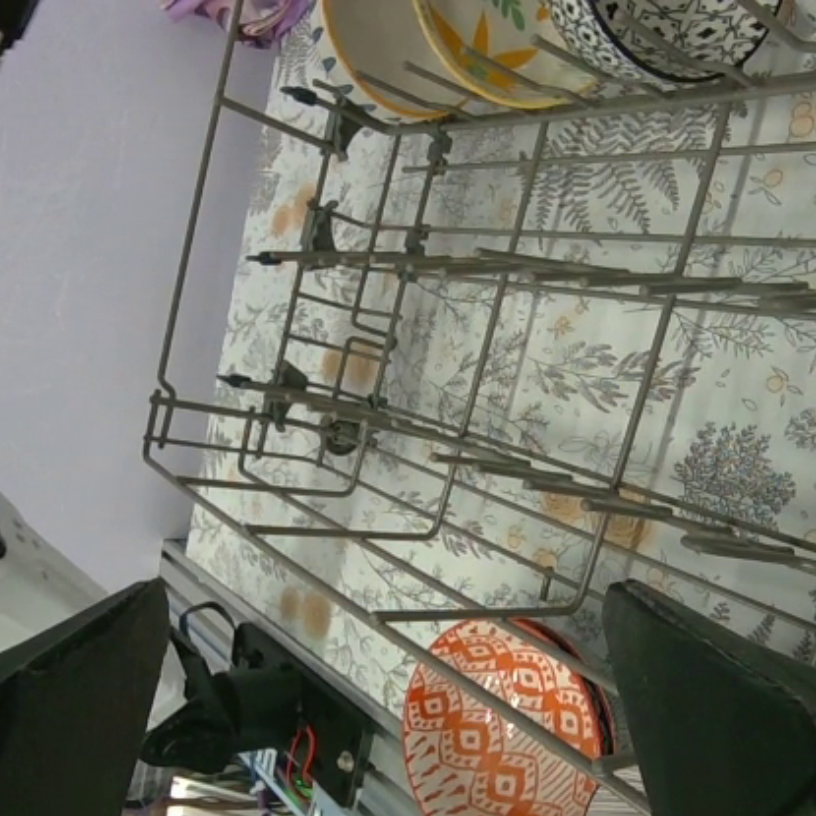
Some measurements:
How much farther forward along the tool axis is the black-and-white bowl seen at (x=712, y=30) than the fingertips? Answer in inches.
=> 10.5 in.
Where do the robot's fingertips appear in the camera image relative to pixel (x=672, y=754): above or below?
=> Above.
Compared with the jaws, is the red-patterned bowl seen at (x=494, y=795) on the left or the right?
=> Right.
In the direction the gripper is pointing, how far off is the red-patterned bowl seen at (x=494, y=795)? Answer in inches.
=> 2.0 in.
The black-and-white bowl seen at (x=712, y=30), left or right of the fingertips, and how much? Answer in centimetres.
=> Right by 13.4 cm.
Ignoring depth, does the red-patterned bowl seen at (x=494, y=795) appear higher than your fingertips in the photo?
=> No.
